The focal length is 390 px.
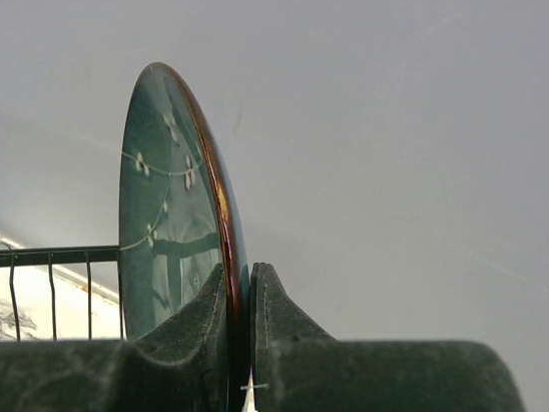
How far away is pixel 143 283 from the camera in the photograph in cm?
24.5

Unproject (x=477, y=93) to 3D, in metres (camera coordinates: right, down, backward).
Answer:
(0.129, -0.071, -0.255)

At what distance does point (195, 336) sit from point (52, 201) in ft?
1.534

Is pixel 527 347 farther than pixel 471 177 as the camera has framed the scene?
Yes

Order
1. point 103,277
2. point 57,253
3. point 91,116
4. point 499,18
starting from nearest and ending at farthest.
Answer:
point 499,18 → point 57,253 → point 91,116 → point 103,277

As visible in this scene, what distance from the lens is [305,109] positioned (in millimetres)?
298

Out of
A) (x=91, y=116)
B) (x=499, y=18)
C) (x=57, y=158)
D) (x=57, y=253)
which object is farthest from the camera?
(x=57, y=158)

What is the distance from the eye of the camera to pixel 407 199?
311mm

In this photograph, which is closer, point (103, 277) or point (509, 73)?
point (509, 73)

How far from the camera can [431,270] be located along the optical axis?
1.119 ft

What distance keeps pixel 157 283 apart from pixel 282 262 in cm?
17.9

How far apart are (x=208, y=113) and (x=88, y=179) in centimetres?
18.4

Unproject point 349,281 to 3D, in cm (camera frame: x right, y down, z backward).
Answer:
(7.2, 7.3, -38.1)

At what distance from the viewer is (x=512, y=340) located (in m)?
0.355

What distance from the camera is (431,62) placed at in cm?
25.5

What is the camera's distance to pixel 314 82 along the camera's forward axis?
0.285 meters

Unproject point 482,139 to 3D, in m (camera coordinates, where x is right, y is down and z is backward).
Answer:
(0.140, -0.044, -0.268)

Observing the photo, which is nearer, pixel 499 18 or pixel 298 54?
pixel 499 18

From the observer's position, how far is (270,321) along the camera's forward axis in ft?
0.292

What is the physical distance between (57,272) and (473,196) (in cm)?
52.4

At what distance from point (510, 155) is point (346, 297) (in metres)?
0.199

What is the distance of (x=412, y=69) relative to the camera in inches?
10.24

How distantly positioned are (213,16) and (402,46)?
5.20 inches
